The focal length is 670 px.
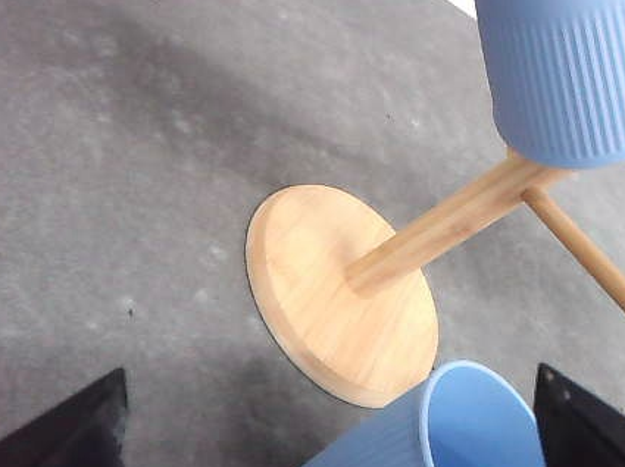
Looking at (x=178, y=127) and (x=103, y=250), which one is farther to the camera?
(x=178, y=127)

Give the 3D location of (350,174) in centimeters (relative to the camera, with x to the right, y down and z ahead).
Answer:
(2.9, -4.6, 50.8)

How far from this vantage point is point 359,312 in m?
0.407

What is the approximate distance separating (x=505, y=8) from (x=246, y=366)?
21.3 centimetres

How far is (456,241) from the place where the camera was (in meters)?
0.376

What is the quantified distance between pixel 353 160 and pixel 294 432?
0.240 m

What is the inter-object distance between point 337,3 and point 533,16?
1.455 feet

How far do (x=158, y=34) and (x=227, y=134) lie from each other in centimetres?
8.2

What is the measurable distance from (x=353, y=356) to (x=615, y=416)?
28.5 cm

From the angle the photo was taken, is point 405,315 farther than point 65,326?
Yes

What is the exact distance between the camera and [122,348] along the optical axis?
1.012ft

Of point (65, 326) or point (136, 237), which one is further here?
point (136, 237)

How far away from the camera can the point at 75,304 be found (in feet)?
0.999

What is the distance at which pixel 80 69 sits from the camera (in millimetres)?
381

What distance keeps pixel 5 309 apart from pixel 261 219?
158 millimetres

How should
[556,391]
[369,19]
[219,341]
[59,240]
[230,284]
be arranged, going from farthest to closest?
[369,19]
[230,284]
[219,341]
[59,240]
[556,391]

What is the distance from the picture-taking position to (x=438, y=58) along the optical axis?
74.6 centimetres

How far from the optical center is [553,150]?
10.61 inches

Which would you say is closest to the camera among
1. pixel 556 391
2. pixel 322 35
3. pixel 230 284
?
pixel 556 391

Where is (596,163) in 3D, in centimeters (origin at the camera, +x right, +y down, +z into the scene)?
(11.4, -2.8, 26.7)

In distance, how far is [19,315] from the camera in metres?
0.286

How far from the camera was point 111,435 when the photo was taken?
11.4cm

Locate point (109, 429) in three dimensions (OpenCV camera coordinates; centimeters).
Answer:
(-3.4, 3.3, 11.3)
